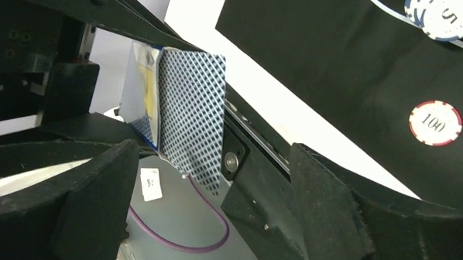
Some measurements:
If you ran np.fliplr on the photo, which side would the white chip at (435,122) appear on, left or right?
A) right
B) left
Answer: B
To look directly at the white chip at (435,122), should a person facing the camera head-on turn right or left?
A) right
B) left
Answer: B
